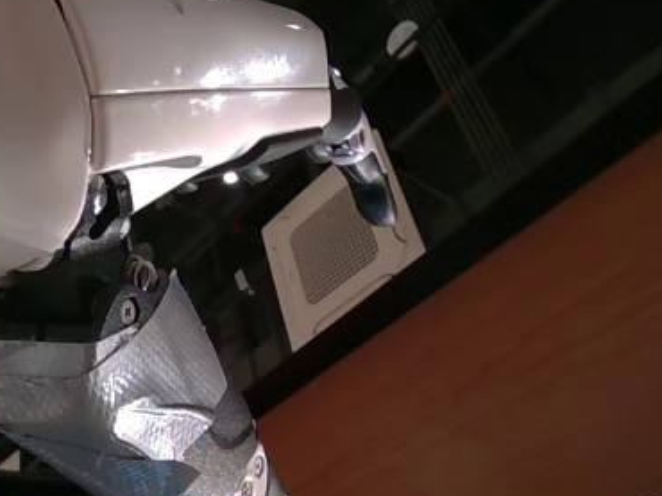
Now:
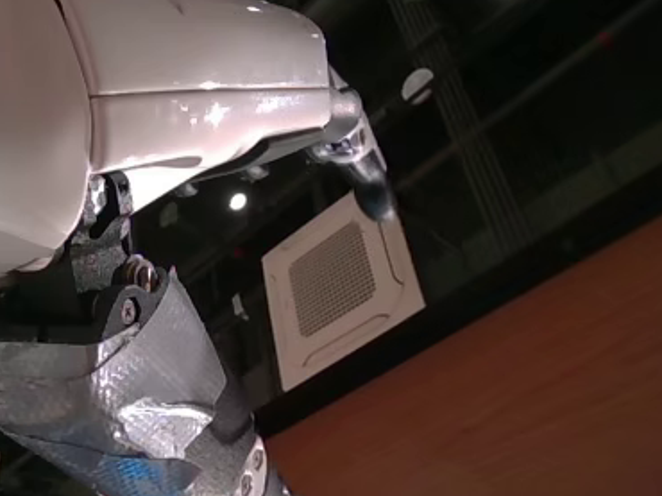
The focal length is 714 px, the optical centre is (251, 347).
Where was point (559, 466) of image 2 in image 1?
[577, 398]
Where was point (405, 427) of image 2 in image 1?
[419, 376]
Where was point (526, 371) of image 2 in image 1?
[536, 306]
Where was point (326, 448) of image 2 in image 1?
[342, 406]
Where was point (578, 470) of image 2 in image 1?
[598, 399]
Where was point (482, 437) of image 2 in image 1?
[497, 378]
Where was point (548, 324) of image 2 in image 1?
[554, 257]
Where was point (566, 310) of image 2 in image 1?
[571, 241]
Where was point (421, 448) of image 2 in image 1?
[437, 395]
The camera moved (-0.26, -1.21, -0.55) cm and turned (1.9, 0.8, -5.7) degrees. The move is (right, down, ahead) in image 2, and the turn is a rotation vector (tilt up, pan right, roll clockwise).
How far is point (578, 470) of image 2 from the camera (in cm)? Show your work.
Same point in image 1: (598, 399)
Lens distortion: small
Corrected for the turn = (598, 399) rotated by (-1.9, -0.8, 5.7) degrees = (579, 456)
Disparity in y = 456 − 470 = -14 px
Pixels from centre = 456 − 347 = 109 px
Depth = (focal length × move down − pixels from centre × move ahead) / disparity = (714 × (-1.21) − 109 × (-0.55)) / (-14) = (-863.94 − (-59.95)) / (-14) = -803.99 / (-14) = 57.4 cm
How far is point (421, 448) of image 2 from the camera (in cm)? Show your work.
Same point in image 1: (437, 395)
Lens distortion: small
Corrected for the turn = (437, 395) rotated by (-1.9, -0.8, 5.7) degrees = (420, 436)
Disparity in y = 436 − 448 = -12 px
Pixels from centre = 436 − 347 = 89 px
Depth = (focal length × move down − pixels from centre × move ahead) / disparity = (714 × (-1.21) − 89 × (-0.55)) / (-12) = (-863.94 − (-48.95)) / (-12) = -814.99 / (-12) = 67.9 cm
